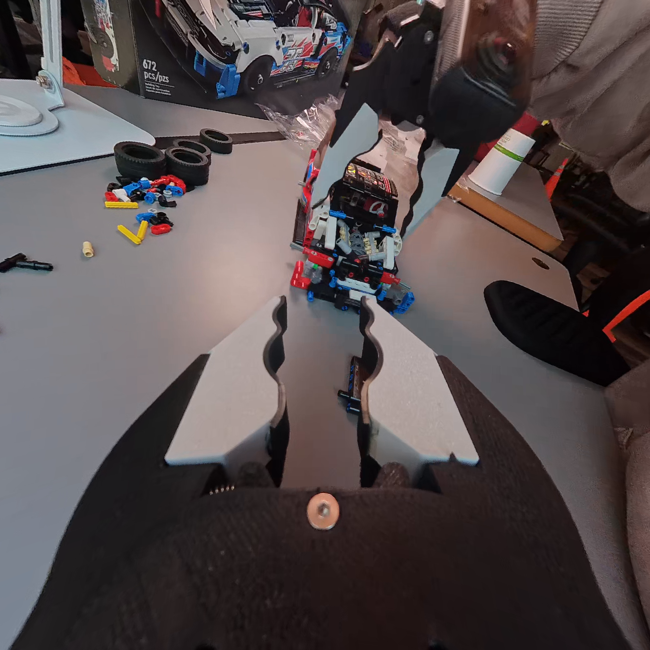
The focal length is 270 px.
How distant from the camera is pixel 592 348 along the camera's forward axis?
32.4cm

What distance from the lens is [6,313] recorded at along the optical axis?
155 millimetres

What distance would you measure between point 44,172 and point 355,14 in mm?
586

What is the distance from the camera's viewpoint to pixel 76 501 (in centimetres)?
11.7

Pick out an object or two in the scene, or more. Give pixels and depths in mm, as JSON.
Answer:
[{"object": "box", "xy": [218, 49], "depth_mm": 419}, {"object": "grey table", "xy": [218, 274], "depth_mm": 230}]

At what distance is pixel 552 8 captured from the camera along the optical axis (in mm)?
183

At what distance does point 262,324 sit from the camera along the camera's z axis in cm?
10.9

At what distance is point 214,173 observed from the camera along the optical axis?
1.107 ft

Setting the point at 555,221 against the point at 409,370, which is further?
the point at 555,221

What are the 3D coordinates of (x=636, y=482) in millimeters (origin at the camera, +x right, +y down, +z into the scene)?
(225, 114, 197)

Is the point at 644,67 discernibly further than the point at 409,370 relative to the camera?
Yes

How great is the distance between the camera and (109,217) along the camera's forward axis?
230mm

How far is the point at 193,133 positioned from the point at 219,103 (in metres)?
0.137

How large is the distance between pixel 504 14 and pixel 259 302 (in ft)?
0.678

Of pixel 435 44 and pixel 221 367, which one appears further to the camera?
pixel 435 44

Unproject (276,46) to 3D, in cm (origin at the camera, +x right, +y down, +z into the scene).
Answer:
(-8.2, -46.9, 45.8)

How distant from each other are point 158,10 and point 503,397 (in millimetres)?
621

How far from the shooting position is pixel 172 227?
24.9 cm
